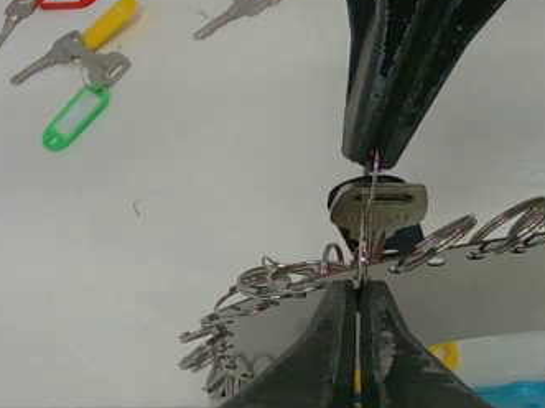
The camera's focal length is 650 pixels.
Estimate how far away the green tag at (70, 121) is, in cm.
36.9
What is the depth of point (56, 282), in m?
0.321
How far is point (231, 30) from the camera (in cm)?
38.2
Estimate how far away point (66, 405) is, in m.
0.285
